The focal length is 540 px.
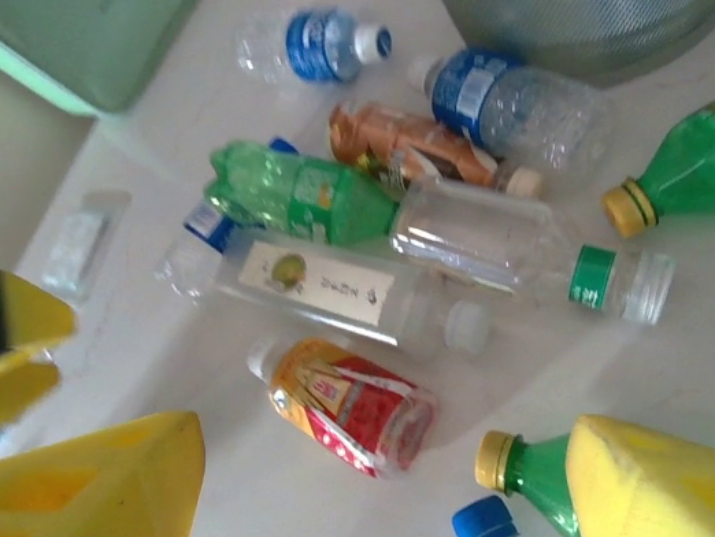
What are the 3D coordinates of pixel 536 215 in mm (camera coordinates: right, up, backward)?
(106, 31, -313)

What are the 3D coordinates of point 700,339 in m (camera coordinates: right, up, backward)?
(0.192, -0.040, -0.294)

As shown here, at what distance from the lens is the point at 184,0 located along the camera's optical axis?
27.15 inches

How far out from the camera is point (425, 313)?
324mm

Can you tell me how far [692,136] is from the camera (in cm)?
28.3

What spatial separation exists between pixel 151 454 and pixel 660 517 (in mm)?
68

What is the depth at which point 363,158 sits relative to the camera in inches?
15.54

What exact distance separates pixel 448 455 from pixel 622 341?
125mm

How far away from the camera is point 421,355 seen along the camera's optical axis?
34.2 centimetres

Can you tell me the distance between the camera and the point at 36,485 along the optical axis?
0.074m

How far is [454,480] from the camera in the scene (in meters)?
0.328

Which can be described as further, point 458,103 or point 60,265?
point 60,265

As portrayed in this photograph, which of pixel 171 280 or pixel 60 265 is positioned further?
pixel 60 265

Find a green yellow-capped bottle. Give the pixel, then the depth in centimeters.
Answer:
(525, 469), 27.4 centimeters

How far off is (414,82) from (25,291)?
0.996 feet

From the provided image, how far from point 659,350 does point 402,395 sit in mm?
149

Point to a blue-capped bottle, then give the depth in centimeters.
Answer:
(491, 528), 27.2 centimeters

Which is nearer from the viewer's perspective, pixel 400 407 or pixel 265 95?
pixel 400 407

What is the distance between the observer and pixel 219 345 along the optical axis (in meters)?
0.456
